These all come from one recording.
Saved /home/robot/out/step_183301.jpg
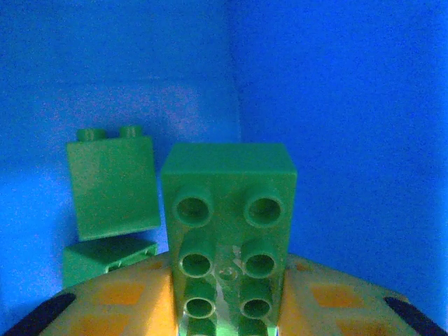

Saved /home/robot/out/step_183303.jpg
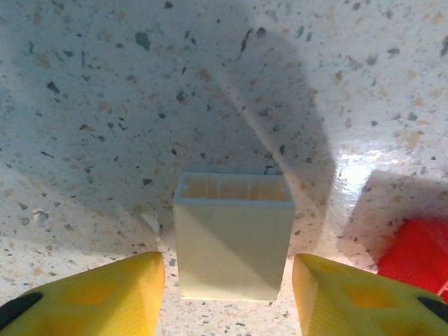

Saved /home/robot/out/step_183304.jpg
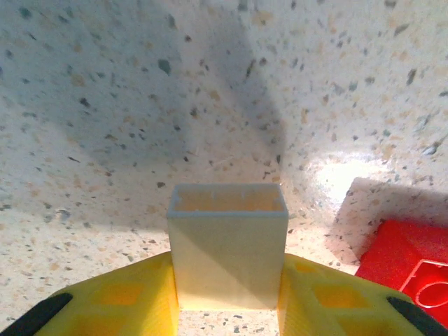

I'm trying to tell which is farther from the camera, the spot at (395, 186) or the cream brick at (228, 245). spot at (395, 186)
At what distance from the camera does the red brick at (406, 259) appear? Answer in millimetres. 86
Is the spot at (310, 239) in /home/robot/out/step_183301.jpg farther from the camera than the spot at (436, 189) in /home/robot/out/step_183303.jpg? Yes.
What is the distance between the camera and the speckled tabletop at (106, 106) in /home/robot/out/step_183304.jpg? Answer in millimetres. 84
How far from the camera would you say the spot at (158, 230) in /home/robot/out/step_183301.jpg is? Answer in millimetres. 145
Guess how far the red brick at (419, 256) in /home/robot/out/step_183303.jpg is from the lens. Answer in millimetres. 78
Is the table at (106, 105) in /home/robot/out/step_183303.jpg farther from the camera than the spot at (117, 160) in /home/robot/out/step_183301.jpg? No.
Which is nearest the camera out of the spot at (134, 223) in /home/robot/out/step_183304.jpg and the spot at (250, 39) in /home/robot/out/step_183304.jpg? spot at (250, 39) in /home/robot/out/step_183304.jpg
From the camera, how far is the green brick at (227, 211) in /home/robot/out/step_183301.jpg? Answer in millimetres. 65
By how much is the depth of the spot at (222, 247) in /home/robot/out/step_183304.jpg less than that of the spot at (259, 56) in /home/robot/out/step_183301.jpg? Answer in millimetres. 51
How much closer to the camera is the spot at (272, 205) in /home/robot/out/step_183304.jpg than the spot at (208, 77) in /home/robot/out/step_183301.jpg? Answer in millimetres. 69
